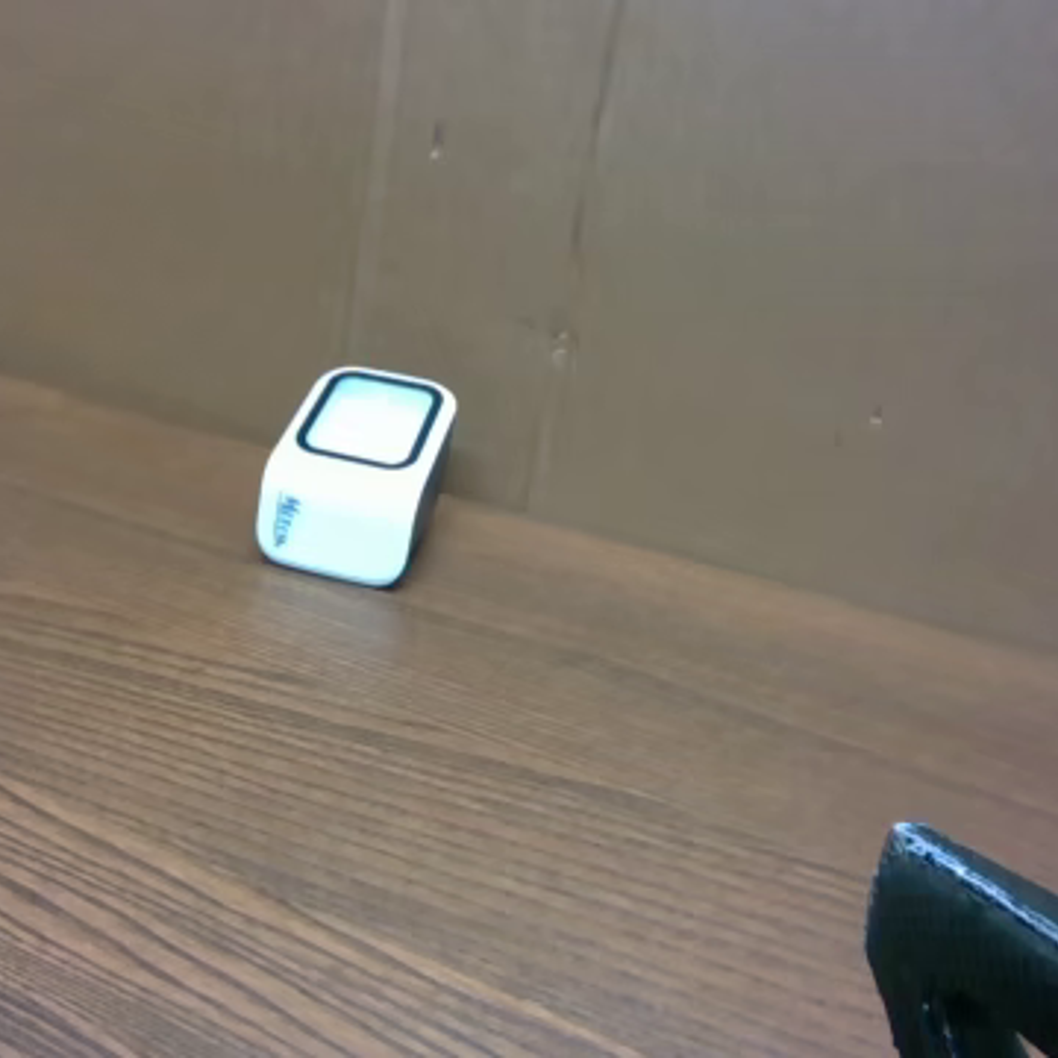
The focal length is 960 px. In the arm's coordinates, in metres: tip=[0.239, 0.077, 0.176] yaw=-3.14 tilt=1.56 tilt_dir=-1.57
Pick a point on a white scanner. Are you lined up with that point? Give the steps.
White scanner: at (354, 477)
Spot straight below the gripper: below the image
Error right in the image ≈ -0.013 m
Error up in the image ≈ 0.413 m
Image right, in the arm's axes = (cos(yaw), sin(yaw)) = (cos(-3.14), sin(-3.14)) = (-1.000, -0.002)
Image up, in the arm's axes = (-sin(yaw), cos(yaw)) = (0.002, -1.000)
Move = error right · image right + error up · image up = -0.013 · (-1.000, -0.002) + 0.413 · (0.002, -1.000) = (0.014, -0.413) m
New position = tip + move = (0.239, 0.077) + (0.014, -0.413) = (0.253, -0.336) m
Length of the move = √(0.014² + (-0.413)²) = 0.413 m
Lined up (within 0.02 m)? 0.413 ≥ 0.02, so no
